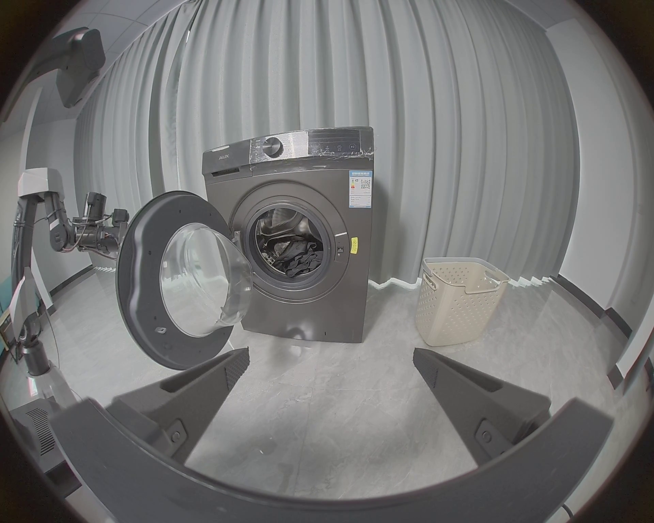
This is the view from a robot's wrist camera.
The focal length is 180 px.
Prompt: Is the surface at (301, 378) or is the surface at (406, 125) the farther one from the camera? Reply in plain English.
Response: The surface at (406, 125).

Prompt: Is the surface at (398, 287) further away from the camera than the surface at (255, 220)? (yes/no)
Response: Yes

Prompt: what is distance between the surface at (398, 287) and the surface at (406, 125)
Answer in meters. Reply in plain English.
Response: Close to 1.051 meters.

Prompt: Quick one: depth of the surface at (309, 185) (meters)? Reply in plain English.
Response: 0.513 meters or so.

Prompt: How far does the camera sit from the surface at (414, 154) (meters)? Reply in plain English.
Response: Looks like 0.885 meters.

